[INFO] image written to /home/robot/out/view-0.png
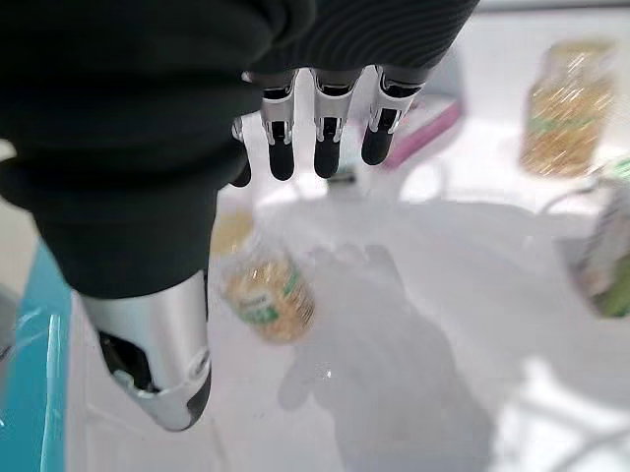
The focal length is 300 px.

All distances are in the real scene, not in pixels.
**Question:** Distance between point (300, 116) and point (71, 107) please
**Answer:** approximately 30.8 cm

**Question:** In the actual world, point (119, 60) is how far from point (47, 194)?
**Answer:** approximately 2.3 cm

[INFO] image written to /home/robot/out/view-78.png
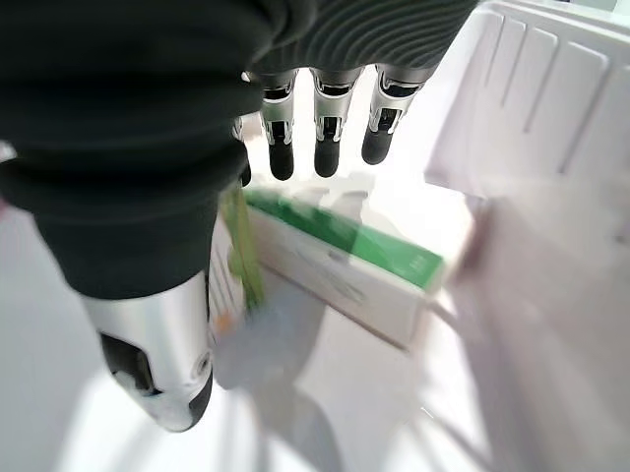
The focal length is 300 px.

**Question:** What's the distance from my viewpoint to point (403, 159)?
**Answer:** approximately 20.4 cm

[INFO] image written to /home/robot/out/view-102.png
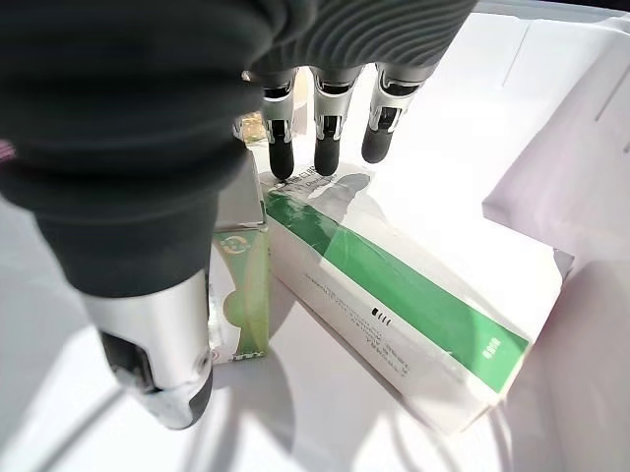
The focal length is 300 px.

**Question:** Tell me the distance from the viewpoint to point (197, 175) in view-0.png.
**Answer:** approximately 5.4 cm

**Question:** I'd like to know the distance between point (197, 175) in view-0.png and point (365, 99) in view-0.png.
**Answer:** approximately 34.1 cm

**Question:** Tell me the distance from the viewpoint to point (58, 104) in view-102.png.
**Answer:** approximately 3.6 cm

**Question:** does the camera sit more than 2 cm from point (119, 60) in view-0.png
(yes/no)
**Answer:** yes

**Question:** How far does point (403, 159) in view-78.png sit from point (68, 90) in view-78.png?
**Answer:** approximately 19.3 cm

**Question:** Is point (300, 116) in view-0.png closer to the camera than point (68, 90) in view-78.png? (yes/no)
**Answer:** no

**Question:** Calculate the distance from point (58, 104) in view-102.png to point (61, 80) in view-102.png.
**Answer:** approximately 0.3 cm

